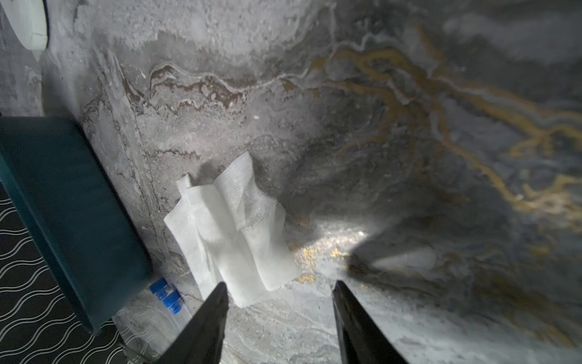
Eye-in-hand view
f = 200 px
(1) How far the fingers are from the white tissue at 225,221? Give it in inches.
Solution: 2.1
